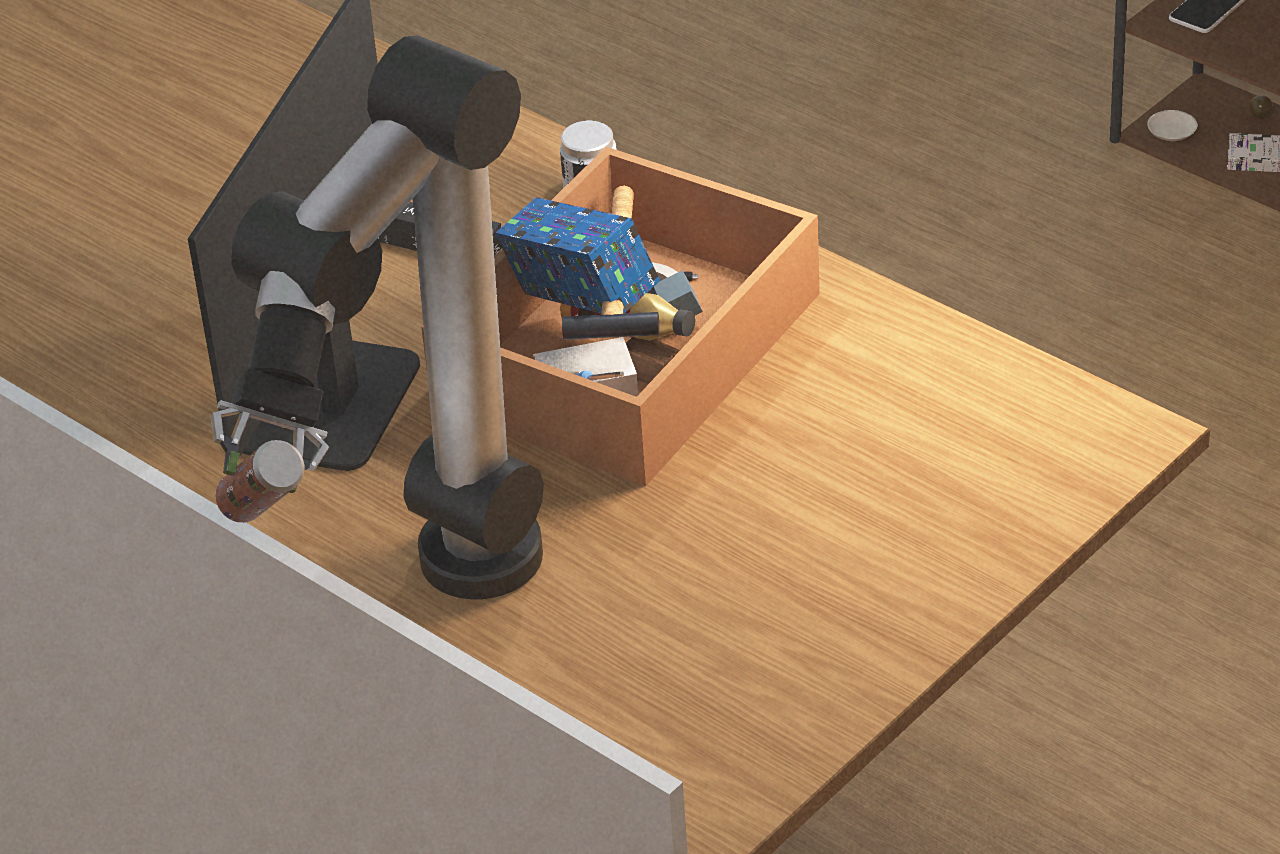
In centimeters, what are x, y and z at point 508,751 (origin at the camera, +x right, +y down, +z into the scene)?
(-13.2, 32.5, 333.7)

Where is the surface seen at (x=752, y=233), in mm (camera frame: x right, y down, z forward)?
(137, -235, 4039)

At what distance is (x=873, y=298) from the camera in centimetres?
404.3

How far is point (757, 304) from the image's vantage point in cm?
391.0

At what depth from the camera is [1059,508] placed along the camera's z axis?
12.265 feet

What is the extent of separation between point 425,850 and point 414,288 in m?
0.822

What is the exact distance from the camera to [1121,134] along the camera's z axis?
224.46 inches

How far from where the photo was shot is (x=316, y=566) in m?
3.440

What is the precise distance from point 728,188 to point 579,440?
1.336ft

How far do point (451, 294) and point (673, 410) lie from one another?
0.445 meters

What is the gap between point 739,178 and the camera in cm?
568.0

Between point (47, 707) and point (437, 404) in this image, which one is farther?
point (47, 707)

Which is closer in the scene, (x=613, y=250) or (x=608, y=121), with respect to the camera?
(x=613, y=250)

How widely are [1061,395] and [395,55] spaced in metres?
0.984

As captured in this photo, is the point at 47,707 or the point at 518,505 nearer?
the point at 518,505

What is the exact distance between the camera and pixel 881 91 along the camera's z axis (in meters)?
5.851

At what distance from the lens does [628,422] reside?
3755mm
